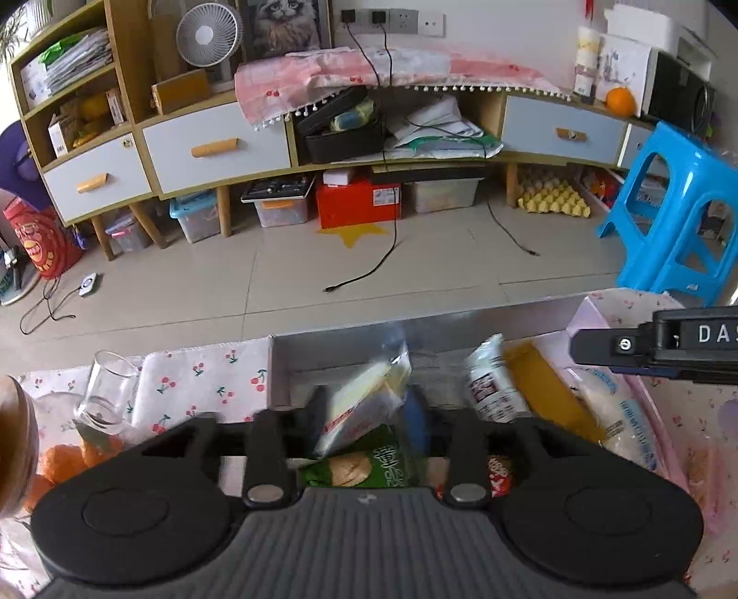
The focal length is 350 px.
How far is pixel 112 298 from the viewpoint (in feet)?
2.576

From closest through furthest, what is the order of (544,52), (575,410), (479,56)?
(575,410)
(479,56)
(544,52)

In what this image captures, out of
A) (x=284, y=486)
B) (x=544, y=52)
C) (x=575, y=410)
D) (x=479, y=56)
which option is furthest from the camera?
(x=544, y=52)

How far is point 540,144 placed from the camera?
78.9cm

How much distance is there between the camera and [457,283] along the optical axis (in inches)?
30.63

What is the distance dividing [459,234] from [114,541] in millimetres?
946

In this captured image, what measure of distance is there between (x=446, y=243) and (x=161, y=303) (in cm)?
75.7

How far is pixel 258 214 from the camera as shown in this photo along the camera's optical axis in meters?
0.964

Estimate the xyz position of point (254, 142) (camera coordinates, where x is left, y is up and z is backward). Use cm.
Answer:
(26.5, 40.6, -71.4)

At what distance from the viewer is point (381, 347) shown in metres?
0.240

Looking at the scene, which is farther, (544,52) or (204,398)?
(544,52)

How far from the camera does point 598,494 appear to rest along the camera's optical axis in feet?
0.165

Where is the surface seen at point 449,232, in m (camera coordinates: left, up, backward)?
(-0.229, 0.221, -0.903)

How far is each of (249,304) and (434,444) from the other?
2.368ft

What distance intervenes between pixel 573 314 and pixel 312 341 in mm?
214

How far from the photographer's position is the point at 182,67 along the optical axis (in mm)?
625

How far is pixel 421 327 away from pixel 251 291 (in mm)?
631

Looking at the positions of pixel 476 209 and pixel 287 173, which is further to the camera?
pixel 476 209

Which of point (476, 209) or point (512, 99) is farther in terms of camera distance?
point (476, 209)

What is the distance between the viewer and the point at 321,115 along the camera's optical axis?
679 mm

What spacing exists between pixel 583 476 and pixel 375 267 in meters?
0.773

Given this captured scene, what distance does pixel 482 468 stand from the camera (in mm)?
68

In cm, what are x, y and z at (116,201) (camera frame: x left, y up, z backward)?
(69.8, 31.3, -73.5)
